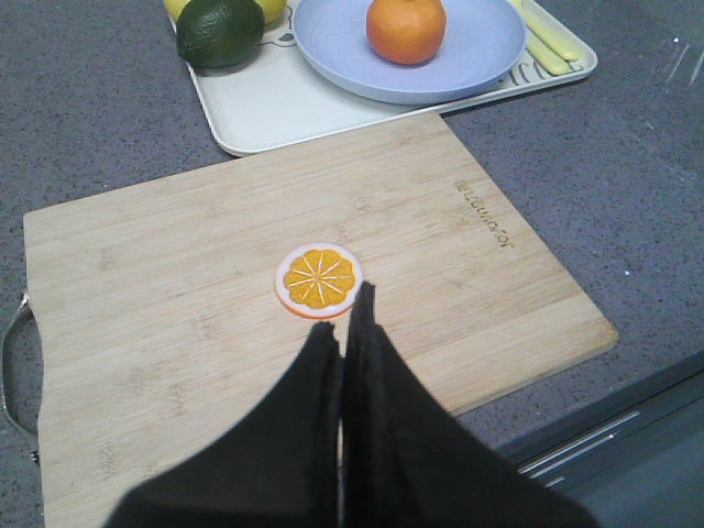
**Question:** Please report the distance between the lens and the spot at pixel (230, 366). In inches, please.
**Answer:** 12.3

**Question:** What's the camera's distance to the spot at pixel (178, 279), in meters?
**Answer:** 0.349

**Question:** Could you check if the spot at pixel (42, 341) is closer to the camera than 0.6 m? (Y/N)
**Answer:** Y

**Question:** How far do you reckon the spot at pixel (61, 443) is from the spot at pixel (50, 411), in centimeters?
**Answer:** 2.0

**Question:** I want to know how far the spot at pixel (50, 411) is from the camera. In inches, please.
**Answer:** 11.5

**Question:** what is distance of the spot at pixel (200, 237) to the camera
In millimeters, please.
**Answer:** 373

